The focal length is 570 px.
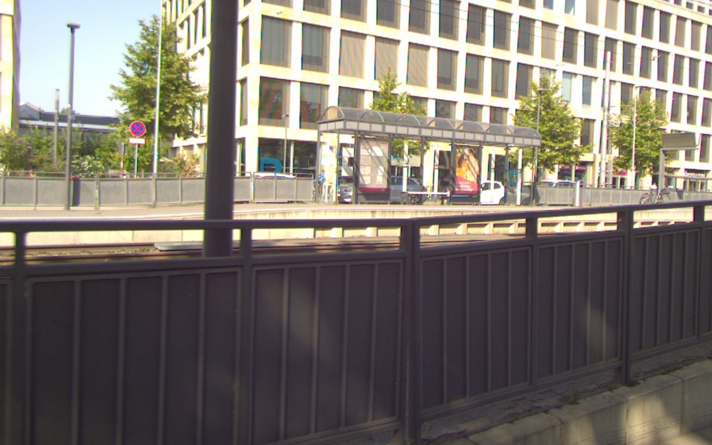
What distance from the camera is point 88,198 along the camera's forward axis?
610 inches

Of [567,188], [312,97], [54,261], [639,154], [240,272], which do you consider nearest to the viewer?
[240,272]

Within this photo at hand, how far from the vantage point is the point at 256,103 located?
119 feet

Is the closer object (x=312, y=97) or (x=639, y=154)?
(x=312, y=97)

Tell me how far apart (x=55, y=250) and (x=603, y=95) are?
42.3 metres

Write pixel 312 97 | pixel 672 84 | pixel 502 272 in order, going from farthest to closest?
1. pixel 672 84
2. pixel 312 97
3. pixel 502 272

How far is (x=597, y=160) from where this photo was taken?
43.2 m

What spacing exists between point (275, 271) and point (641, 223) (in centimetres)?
1830

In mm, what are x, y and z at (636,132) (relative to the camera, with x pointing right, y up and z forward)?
(22051, 6759, 43773)

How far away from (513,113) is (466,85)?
7149mm

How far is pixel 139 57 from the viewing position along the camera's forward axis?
26.7m

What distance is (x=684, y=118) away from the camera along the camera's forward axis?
5835cm

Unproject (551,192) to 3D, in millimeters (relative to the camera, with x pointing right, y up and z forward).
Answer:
(8416, 1215, 24199)

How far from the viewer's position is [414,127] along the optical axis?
18.3 m

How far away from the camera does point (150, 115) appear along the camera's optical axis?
26380 mm

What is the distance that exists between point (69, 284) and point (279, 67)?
33.1m

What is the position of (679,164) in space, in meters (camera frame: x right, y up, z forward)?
(33.94, 5.85, 58.49)

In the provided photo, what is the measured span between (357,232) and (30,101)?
73.9 meters

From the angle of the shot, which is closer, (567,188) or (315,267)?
(315,267)

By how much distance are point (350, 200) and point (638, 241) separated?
1018cm

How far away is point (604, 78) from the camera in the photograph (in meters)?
42.7

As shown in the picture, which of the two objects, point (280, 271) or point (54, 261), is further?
point (54, 261)

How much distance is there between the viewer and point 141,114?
25.4 metres
